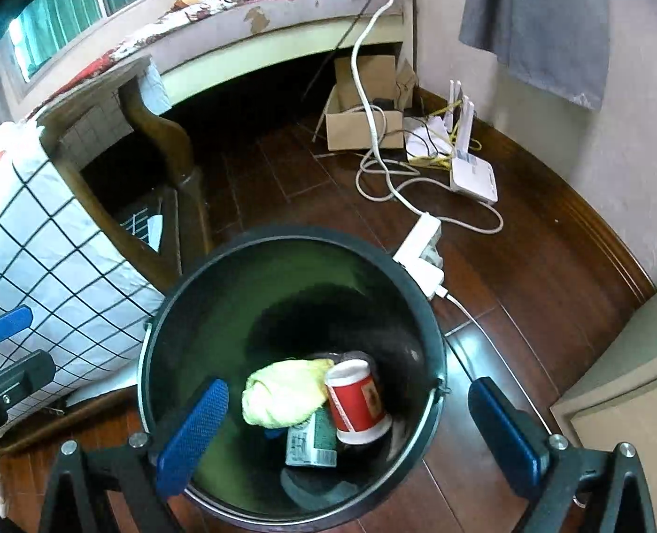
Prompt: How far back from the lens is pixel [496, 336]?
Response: Close to 15.6 in.

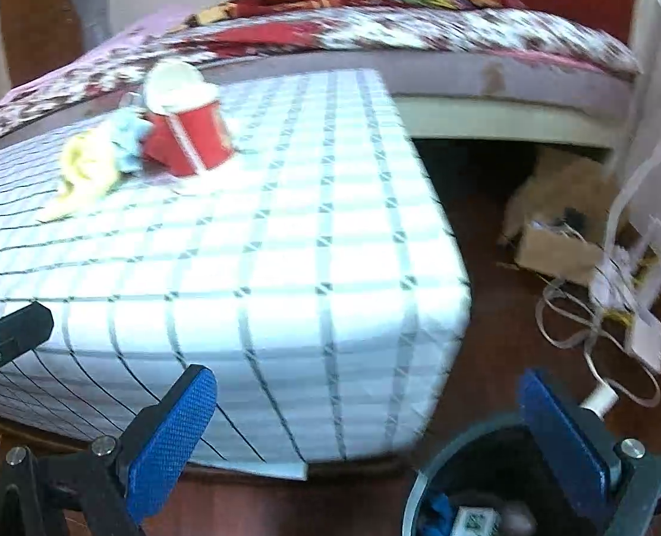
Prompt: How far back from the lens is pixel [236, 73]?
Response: Close to 24.5 in.

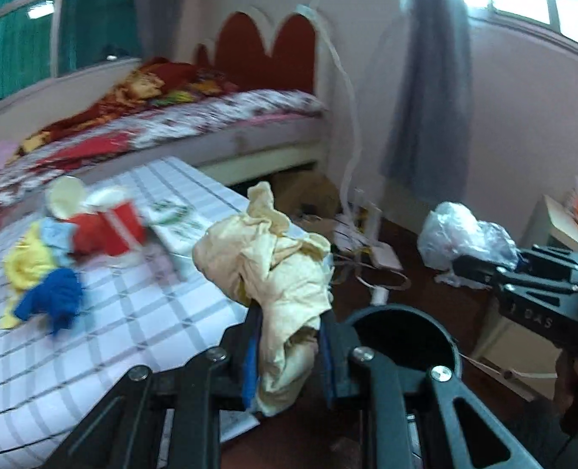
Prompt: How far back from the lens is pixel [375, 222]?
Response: Close to 37.7 in.

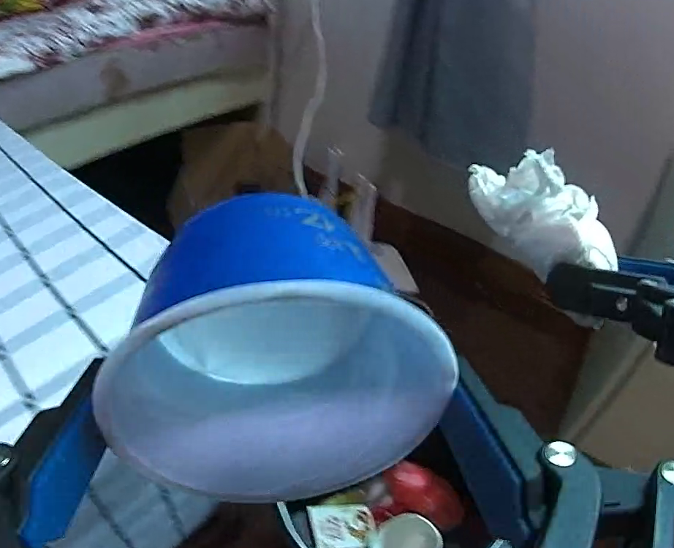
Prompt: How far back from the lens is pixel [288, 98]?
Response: Close to 42.3 in.

